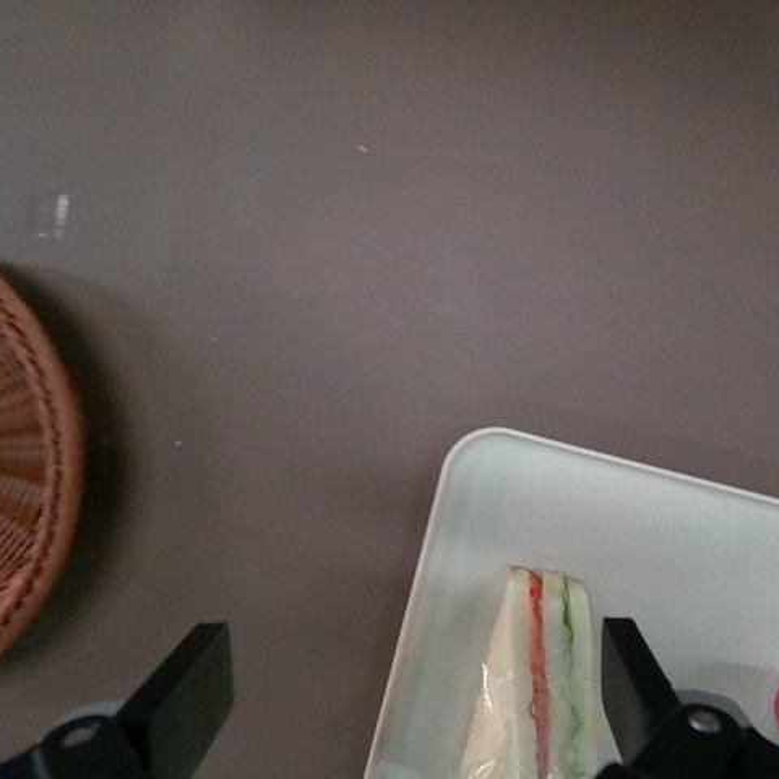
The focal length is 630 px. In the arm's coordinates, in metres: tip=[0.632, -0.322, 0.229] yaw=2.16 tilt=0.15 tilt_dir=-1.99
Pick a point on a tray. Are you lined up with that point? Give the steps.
Tray: pixel (713, 552)
Spot straight below the gripper: (467, 469)
Offset right in the picture ≈ 0.148 m
Offset up in the picture ≈ -0.051 m
Picture right, in the arm's axes = (cos(yaw), sin(yaw)) = (cos(2.16), sin(2.16)) = (-0.556, 0.831)
Picture up, in the arm's axes = (-sin(yaw), cos(yaw)) = (-0.831, -0.556)
Move = offset right * picture right + offset up * picture up = 0.148 * (-0.556, 0.831) + (-0.051) * (-0.831, -0.556) = (-0.040, 0.151) m
New position = tip + move = (0.632, -0.322) + (-0.040, 0.151) = (0.592, -0.171) m
Distance to move = sqrt((-0.040)^2 + 0.151^2) = 0.156 m
Lined up (within 0.02 m)? 0.156 >= 0.02, so no
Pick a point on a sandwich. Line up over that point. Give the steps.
Sandwich: pixel (541, 680)
Spot straight below the gripper: (467, 469)
Offset right in the picture ≈ 0.042 m
Offset up in the picture ≈ -0.108 m
Picture right, in the arm's axes = (cos(yaw), sin(yaw)) = (cos(2.16), sin(2.16)) = (-0.556, 0.831)
Picture up, in the arm's axes = (-sin(yaw), cos(yaw)) = (-0.831, -0.556)
Move = offset right * picture right + offset up * picture up = 0.042 * (-0.556, 0.831) + (-0.108) * (-0.831, -0.556) = (0.066, 0.095) m
New position = tip + move = (0.632, -0.322) + (0.066, 0.095) = (0.698, -0.227) m
Distance to move = sqrt(0.066^2 + 0.095^2) = 0.116 m
Lined up before the move (within 0.02 m)? 0.116 >= 0.02, so no
